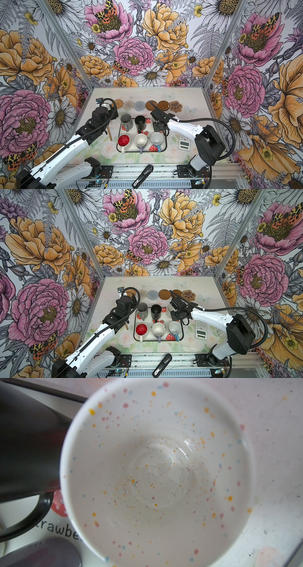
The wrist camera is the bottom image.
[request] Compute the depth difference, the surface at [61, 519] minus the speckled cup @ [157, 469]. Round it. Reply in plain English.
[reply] By about 3 cm.
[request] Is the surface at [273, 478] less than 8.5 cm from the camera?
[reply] No.
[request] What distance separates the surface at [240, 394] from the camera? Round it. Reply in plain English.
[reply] 14 cm.
